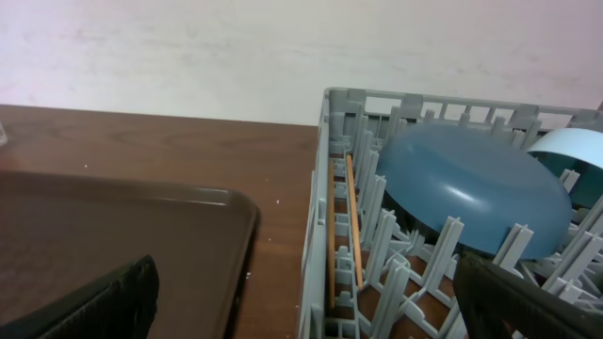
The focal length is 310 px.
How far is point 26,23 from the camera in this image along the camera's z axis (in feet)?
1.77

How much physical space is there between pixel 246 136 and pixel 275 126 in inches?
2.68

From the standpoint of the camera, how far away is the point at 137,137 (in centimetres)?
52.6

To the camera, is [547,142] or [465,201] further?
[547,142]

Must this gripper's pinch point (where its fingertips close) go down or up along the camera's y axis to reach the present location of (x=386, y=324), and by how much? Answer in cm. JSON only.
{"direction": "down", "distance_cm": 8.2}

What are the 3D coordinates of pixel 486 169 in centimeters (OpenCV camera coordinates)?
(17.9, 0.1, 29.0)

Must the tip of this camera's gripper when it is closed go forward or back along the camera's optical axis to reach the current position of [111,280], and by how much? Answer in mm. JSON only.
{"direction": "back", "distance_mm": 21}

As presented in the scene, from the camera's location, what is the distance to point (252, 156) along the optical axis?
1.631ft

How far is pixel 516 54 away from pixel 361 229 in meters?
0.46

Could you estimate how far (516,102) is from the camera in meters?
0.57

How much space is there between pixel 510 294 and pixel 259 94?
55.6cm

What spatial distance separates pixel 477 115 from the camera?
52.6 cm

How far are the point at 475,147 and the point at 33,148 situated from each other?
627 millimetres

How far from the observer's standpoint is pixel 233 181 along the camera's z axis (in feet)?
1.43

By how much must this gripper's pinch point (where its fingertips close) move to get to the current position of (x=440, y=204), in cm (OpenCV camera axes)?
(12.5, -0.3, 17.4)

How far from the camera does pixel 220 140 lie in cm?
53.8

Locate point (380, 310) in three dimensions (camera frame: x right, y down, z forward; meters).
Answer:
(0.060, 0.105, 0.225)

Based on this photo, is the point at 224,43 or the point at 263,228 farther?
the point at 224,43

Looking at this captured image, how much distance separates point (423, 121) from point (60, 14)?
651mm

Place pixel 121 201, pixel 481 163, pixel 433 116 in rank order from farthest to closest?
pixel 433 116, pixel 121 201, pixel 481 163

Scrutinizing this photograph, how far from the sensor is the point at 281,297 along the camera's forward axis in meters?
0.28

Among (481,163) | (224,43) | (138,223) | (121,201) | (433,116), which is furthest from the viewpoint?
(224,43)

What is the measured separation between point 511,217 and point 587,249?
0.187 feet

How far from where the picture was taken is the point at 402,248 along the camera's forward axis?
0.32 metres

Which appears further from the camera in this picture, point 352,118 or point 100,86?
point 100,86

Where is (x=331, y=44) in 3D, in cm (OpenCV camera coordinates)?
(5.7, -21.7, 53.6)

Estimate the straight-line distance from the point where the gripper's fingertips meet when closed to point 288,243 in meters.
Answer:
0.25
